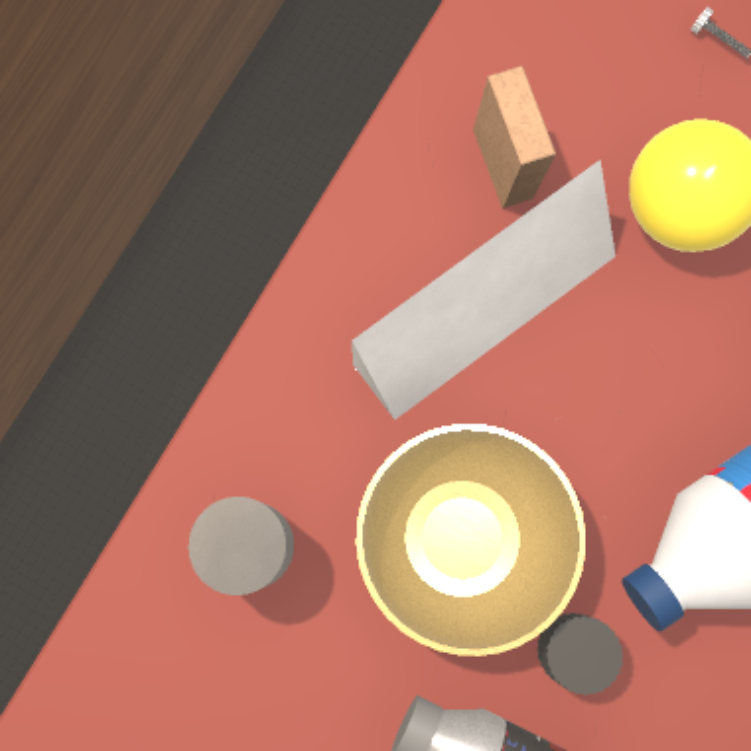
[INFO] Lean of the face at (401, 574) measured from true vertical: 45°
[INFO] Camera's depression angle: 81°
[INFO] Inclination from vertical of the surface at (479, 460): 39°
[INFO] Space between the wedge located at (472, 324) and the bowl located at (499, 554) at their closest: 0.030 m
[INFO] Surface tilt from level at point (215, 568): 0°
